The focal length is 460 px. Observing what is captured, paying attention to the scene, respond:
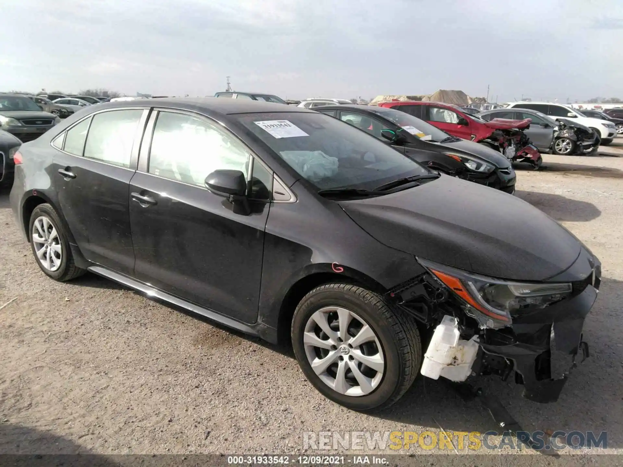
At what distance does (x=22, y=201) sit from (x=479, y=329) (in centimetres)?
410

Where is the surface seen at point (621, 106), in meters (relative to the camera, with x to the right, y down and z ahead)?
(24.05, -9.84, 35.84)

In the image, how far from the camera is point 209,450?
7.73 feet

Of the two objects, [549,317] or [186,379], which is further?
[186,379]

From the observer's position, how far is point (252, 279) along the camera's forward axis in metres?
2.84

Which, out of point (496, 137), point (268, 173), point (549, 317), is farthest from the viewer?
point (496, 137)

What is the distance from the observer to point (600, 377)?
9.76 feet

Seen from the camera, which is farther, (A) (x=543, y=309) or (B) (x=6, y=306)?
(B) (x=6, y=306)

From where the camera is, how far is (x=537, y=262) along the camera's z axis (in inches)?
97.6

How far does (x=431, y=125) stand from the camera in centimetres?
797

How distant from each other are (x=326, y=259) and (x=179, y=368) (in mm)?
1297

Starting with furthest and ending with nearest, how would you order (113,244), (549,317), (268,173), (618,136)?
(618,136), (113,244), (268,173), (549,317)

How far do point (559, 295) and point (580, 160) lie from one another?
14.0 meters

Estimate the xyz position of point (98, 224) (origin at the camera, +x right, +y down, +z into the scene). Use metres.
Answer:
(-1.66, -0.07, 3.60)

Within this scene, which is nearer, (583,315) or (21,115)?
(583,315)

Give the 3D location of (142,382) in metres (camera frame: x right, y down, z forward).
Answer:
(-1.05, 0.93, 2.87)

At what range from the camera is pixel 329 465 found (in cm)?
229

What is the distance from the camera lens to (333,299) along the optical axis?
251cm

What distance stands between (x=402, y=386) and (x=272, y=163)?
4.87ft

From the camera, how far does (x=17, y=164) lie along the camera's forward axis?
438cm

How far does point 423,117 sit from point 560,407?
952 cm

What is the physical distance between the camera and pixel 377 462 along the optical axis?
2320mm

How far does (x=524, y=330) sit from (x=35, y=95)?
38.9 m
